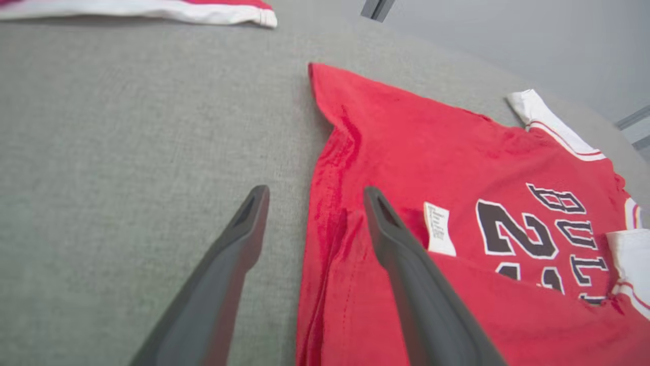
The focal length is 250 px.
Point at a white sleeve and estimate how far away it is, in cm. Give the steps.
Location: (538, 117)
Opposite edges: (512, 93), (585, 160)
Apparent size = sqrt((585 - 512)^2 + (160 - 93)^2) = 99 px
Actual size: about 11.8 cm
Distance = focal length * actual size / apparent size = 250 * 11.8 / 99 = 29.8 cm
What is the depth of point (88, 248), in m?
0.12
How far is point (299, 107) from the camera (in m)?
0.20
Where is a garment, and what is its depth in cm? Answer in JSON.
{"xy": [526, 186], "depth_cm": 23.3}
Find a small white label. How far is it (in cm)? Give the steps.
Location: (436, 215)
Opposite edges: (437, 206), (442, 253)
Apparent size = sqrt((442 - 437)^2 + (253 - 206)^2) = 47 px
Actual size: about 3.2 cm
Distance = focal length * actual size / apparent size = 250 * 3.2 / 47 = 17.0 cm
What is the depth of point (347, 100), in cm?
19.5
